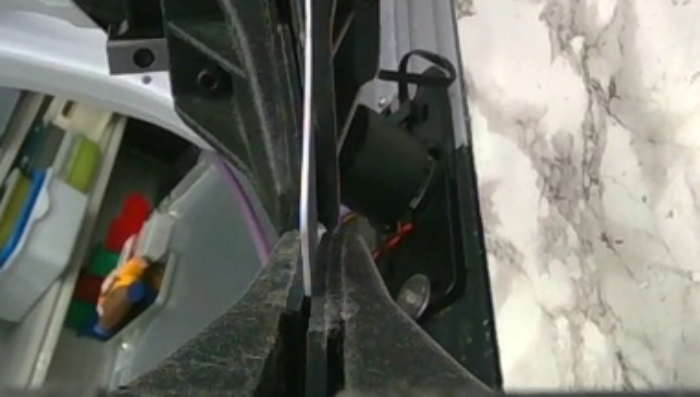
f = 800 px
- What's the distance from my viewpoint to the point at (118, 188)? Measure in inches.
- Its depth is about 98.7 in.
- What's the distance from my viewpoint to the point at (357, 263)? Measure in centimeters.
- Its depth is about 12.1 cm.
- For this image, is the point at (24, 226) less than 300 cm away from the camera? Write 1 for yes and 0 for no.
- 1
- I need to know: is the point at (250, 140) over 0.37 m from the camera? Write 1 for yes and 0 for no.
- 0
